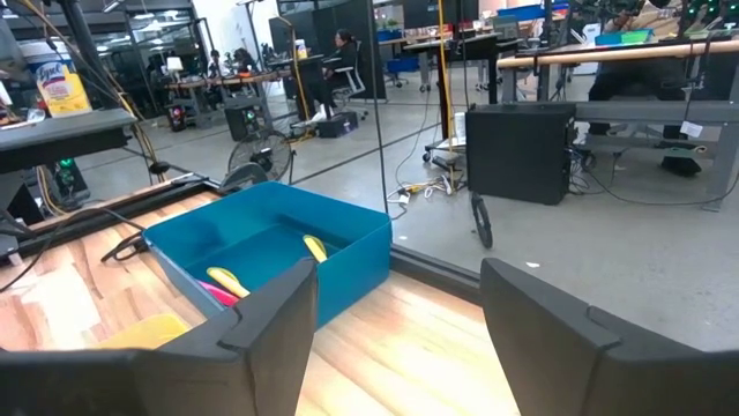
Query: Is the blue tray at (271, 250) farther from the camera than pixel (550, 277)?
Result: No.
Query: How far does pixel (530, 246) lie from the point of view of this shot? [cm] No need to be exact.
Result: 198 cm.
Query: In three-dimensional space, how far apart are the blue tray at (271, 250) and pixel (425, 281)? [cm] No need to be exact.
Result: 22 cm.
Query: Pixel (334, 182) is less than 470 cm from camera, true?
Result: Yes.
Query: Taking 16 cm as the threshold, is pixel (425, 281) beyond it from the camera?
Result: Yes.
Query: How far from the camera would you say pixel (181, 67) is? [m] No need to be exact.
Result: 5.32 m.
